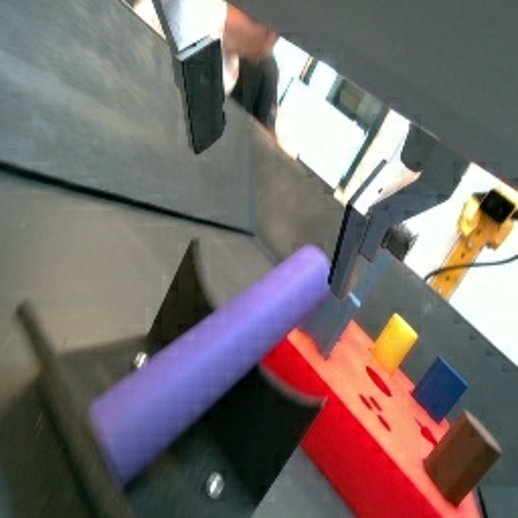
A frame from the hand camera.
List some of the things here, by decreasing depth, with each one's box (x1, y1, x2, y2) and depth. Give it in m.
1. yellow cylinder: [370, 314, 419, 372]; 0.397 m
2. blue block: [413, 356, 467, 423]; 0.385 m
3. red box with holes: [263, 322, 480, 518]; 0.253 m
4. brown cylinder: [425, 411, 502, 506]; 0.251 m
5. purple cylinder: [89, 245, 330, 484]; 0.142 m

